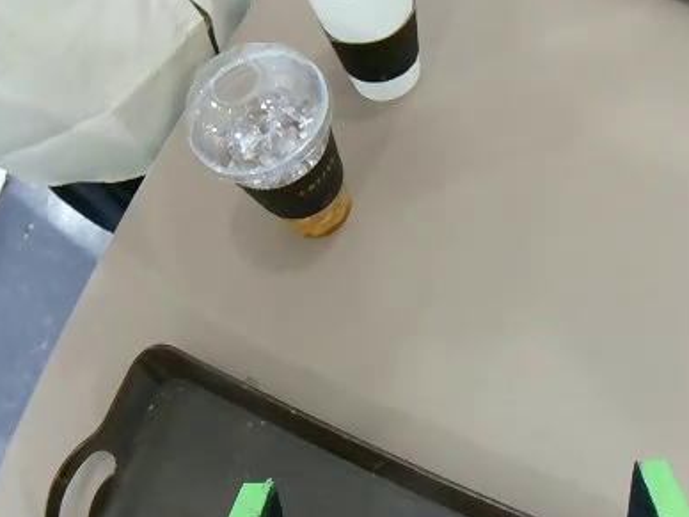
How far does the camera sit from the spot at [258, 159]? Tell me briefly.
Approximately 15.1 in.
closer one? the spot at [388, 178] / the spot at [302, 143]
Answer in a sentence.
The closer one is the spot at [302, 143].
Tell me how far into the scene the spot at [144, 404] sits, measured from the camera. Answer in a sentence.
It's about 19.5 in away.
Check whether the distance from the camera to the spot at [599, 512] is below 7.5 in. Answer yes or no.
No
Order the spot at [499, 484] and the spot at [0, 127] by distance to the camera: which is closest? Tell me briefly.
The spot at [499, 484], it seems.
